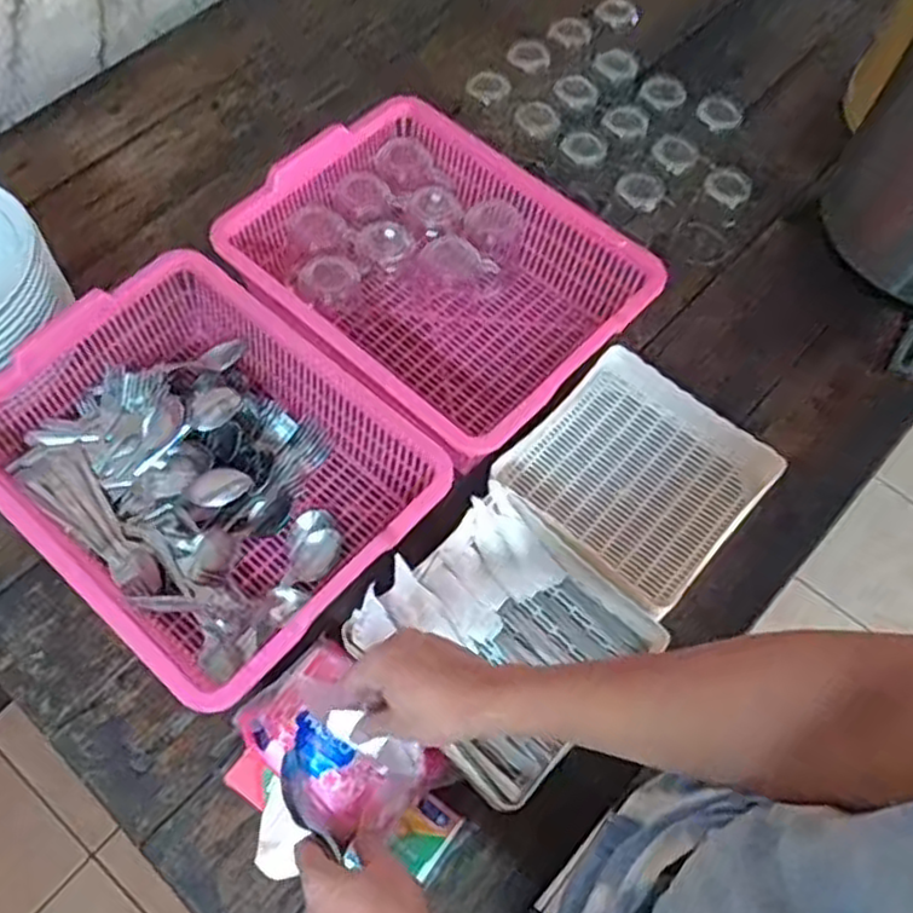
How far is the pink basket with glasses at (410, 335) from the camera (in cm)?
88.1
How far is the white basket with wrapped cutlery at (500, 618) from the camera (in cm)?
73.9
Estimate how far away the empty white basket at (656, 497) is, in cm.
81.3
